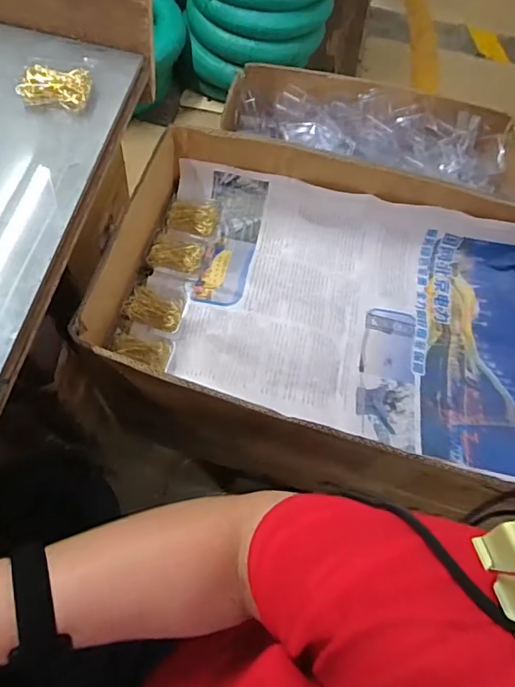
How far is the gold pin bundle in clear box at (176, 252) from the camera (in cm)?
65.5
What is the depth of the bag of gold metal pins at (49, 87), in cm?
53.8
